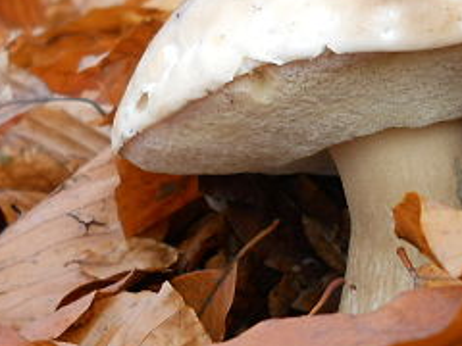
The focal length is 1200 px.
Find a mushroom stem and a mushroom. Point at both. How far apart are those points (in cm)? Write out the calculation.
Mushroom stem: at (385, 187), depth ≈ 27.9 cm
Mushroom: at (351, 79), depth ≈ 24.0 cm
Offset across the image ≈ 2.4 cm
Depth offset = 27.9 − 24.0 = 3.9 cm
Straight-line distance = √(offset across the image² + depth offset²) = √(2.4² + 3.9²) = 4.6 cm
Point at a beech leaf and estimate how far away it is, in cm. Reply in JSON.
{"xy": [56, 250], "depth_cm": 30.8}
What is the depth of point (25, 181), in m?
0.369
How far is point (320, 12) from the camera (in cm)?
22.6
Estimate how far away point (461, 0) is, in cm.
22.8
